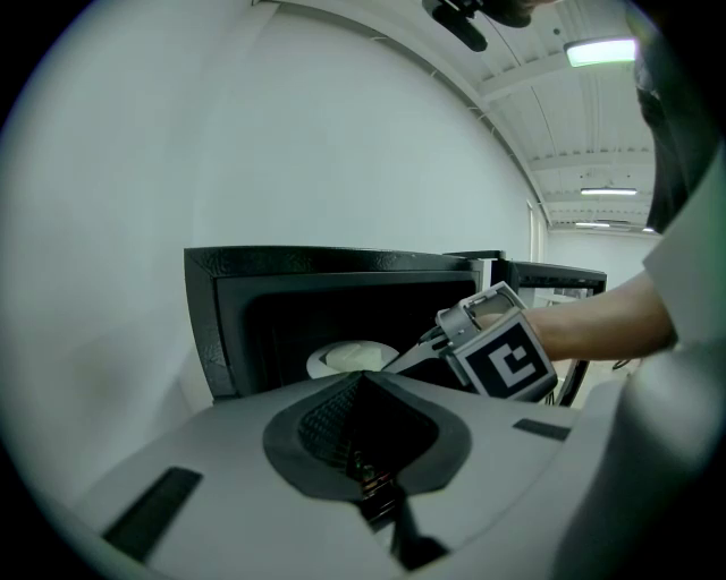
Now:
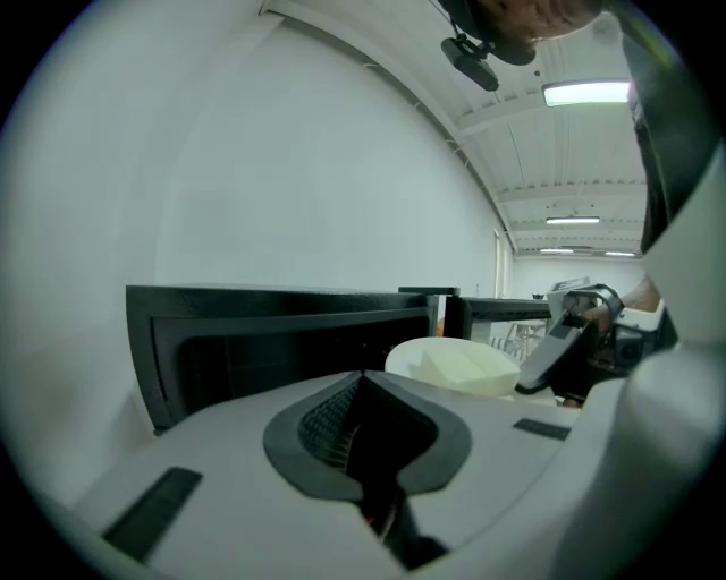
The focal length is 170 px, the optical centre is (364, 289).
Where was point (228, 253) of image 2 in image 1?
[262, 235]
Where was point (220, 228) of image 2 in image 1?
[252, 212]
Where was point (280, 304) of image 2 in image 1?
[334, 260]
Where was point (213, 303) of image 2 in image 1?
[269, 259]
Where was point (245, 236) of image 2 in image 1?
[277, 218]
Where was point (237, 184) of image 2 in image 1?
[263, 168]
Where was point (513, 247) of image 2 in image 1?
[547, 220]
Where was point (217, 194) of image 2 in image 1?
[244, 180]
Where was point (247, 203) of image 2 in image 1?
[276, 186]
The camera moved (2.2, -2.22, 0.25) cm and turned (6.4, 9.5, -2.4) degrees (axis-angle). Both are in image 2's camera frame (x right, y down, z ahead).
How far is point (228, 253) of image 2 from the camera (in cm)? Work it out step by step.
In image 1: (262, 235)
Lens distortion: too large to triangulate
Estimated depth ~ 44.8 cm
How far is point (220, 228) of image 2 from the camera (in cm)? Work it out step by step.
In image 1: (252, 212)
Lens distortion: too large to triangulate
Estimated depth ~ 42.3 cm
